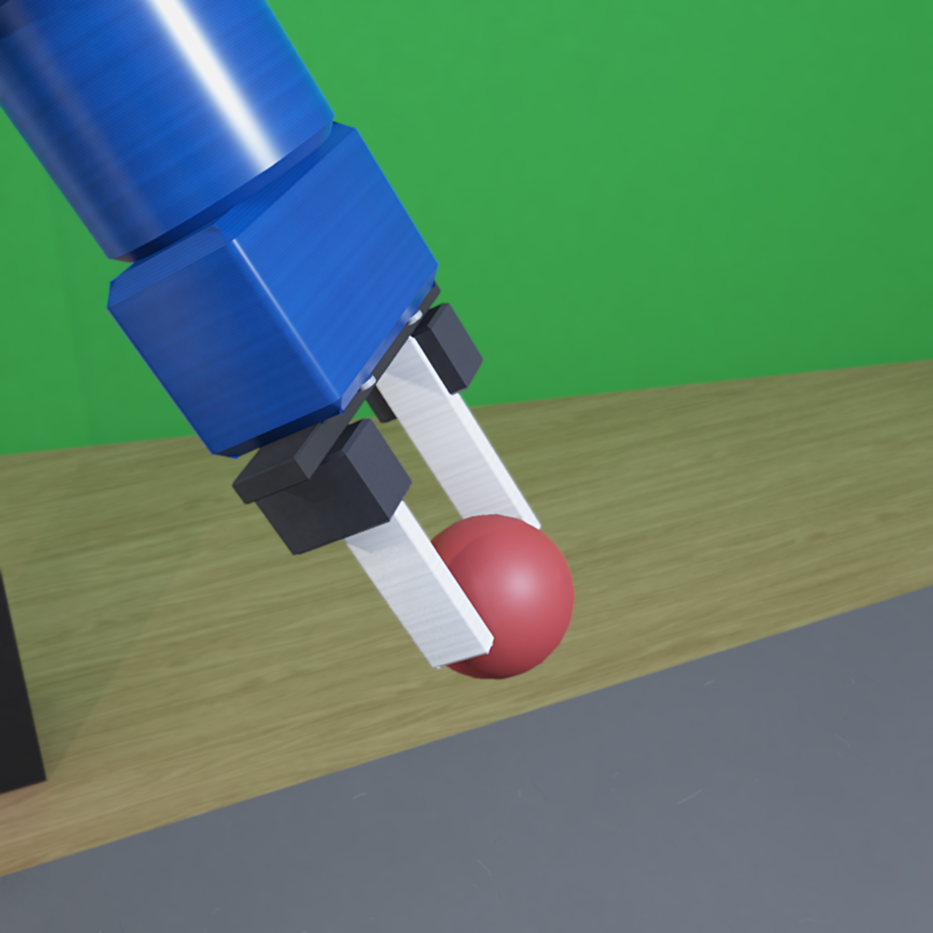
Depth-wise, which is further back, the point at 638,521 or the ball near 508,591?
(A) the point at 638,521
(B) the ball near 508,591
A
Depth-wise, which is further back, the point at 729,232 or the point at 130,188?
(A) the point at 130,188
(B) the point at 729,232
B
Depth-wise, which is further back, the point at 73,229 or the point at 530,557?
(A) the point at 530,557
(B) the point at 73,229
B
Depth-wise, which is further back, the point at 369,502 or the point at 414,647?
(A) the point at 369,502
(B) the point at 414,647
B
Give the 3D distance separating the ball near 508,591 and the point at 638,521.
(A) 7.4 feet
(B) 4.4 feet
A
